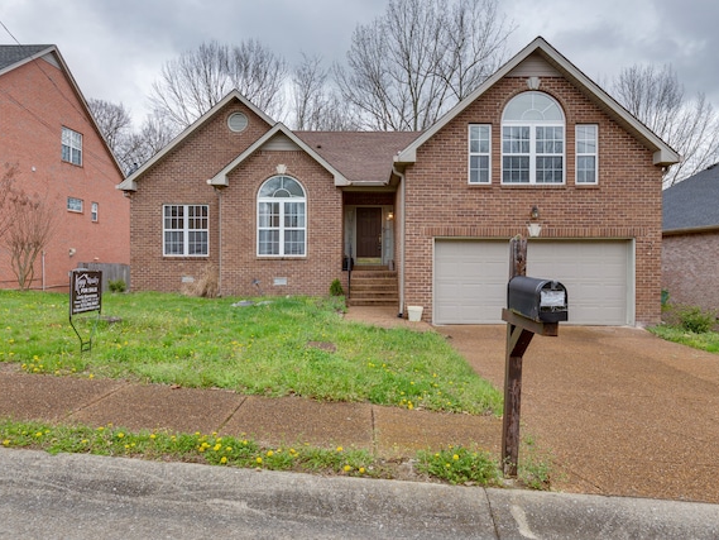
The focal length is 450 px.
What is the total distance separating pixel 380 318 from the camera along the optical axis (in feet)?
36.1

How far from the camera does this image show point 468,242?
10994 mm

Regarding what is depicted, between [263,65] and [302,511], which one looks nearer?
[302,511]

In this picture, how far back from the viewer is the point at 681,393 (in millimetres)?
5368

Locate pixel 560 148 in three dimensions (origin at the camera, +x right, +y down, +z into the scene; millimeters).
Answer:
(4941, -2982, 10848)

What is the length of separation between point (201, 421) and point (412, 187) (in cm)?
815

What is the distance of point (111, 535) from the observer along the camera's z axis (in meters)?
2.56

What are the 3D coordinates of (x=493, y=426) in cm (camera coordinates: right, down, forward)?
(121, 141, 400)

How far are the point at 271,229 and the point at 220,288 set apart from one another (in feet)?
8.18

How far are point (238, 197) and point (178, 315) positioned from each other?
572 cm

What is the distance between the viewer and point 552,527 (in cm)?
262

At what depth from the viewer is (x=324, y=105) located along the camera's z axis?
28.4m

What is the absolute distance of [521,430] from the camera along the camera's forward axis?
158 inches

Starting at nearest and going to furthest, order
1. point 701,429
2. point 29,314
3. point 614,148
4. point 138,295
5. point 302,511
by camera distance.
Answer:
point 302,511 < point 701,429 < point 29,314 < point 614,148 < point 138,295

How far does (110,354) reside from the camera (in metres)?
5.85

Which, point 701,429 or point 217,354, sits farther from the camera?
point 217,354

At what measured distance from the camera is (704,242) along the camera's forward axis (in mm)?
14688

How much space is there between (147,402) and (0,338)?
364cm

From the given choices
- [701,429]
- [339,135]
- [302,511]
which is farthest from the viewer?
[339,135]

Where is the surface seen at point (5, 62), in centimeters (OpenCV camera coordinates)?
(-1333, -782, 1729)

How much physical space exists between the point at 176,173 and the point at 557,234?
12333 millimetres

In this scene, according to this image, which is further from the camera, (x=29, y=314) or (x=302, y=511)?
(x=29, y=314)

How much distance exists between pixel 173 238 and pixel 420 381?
41.6 feet
